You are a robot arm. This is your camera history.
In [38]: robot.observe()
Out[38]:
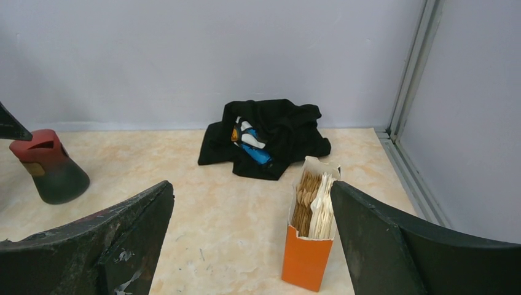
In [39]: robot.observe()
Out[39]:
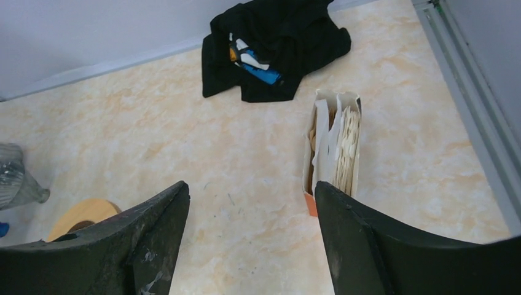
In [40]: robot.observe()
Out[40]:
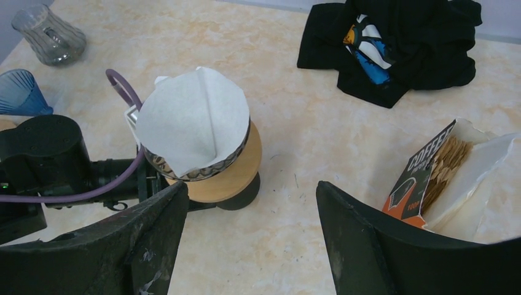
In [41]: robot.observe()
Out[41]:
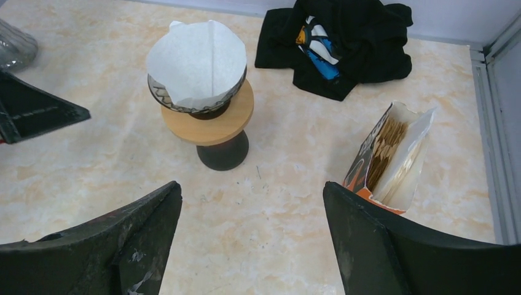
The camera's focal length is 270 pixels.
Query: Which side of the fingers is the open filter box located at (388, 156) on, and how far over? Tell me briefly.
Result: 0.17 m to the right, more or less.
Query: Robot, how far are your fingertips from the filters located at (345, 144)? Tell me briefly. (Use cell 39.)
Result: approx 0.20 m
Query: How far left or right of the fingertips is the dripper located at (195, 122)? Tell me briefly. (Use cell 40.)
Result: Close to 0.06 m to the left.
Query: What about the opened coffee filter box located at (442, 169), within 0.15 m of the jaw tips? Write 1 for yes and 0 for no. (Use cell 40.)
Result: 0
